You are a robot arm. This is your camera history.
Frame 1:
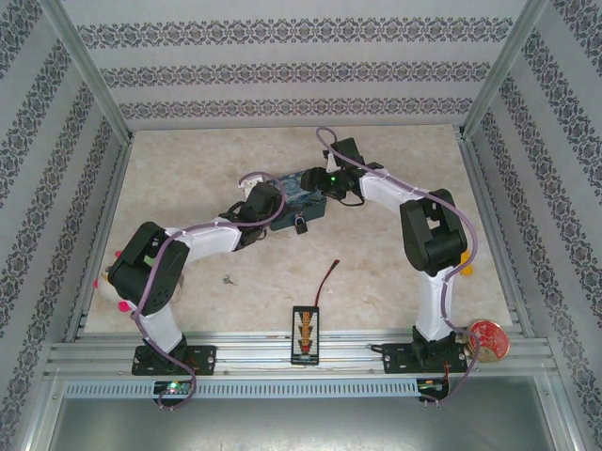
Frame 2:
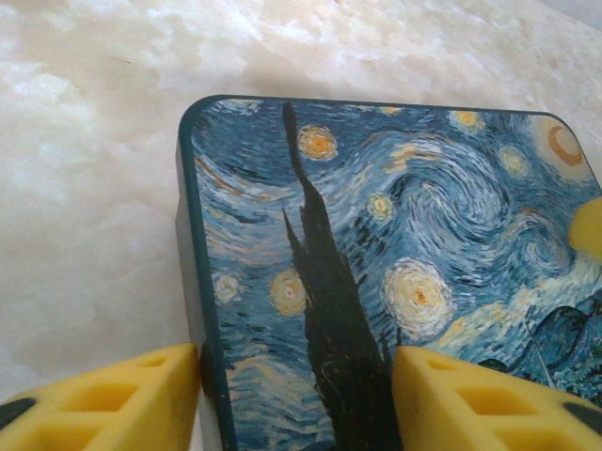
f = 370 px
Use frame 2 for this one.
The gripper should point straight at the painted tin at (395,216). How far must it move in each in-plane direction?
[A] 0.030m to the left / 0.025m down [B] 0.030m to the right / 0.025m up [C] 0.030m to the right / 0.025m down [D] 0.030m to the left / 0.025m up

B

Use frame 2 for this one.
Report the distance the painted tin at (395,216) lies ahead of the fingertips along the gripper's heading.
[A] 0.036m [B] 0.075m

A

